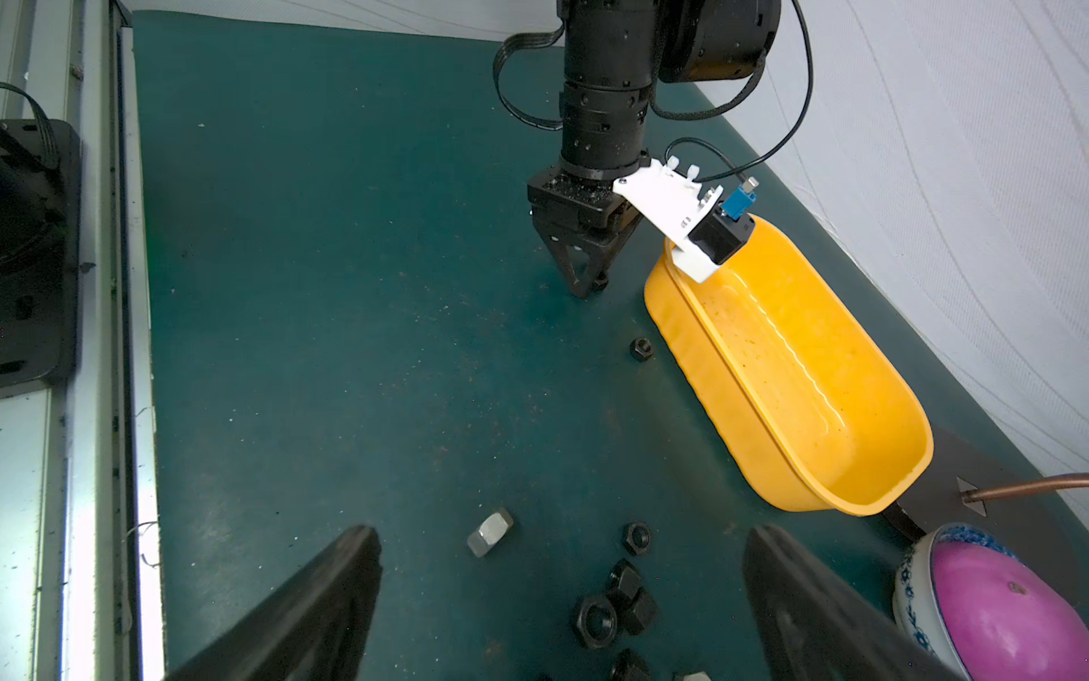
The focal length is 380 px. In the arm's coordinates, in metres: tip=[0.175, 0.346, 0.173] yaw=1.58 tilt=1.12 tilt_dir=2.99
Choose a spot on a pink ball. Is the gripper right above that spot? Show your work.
Pink ball: at (996, 637)
Spot straight below the gripper: (468, 595)
Gap right in the image ≈ 0.309 m
Gap up in the image ≈ -0.016 m
Image right, in the arm's axes = (cos(yaw), sin(yaw)) = (cos(1.58), sin(1.58)) = (-0.009, 1.000)
Image up, in the arm's axes = (-sin(yaw), cos(yaw)) = (-1.000, -0.009)
Move = gap right * image right + gap up * image up = 0.309 * (-0.009, 1.000) + (-0.016) * (-1.000, -0.009) = (0.013, 0.309) m
New position = tip + move = (0.175, 0.346) + (0.013, 0.309) = (0.188, 0.655) m
Length of the move = sqrt(0.013^2 + 0.309^2) = 0.309 m
Lined up (within 0.02 m)? 0.309 >= 0.02, so no
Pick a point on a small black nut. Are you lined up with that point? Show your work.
Small black nut: at (637, 618)
Spot straight below the gripper: (468, 595)
Gap right in the image ≈ 0.099 m
Gap up in the image ≈ -0.009 m
Image right, in the arm's axes = (cos(yaw), sin(yaw)) = (cos(1.58), sin(1.58)) = (-0.009, 1.000)
Image up, in the arm's axes = (-sin(yaw), cos(yaw)) = (-1.000, -0.009)
Move = gap right * image right + gap up * image up = 0.099 * (-0.009, 1.000) + (-0.009) * (-1.000, -0.009) = (0.008, 0.099) m
New position = tip + move = (0.175, 0.346) + (0.008, 0.099) = (0.183, 0.445) m
Length of the move = sqrt(0.008^2 + 0.099^2) = 0.099 m
Lined up (within 0.02 m)? 0.099 >= 0.02, so no
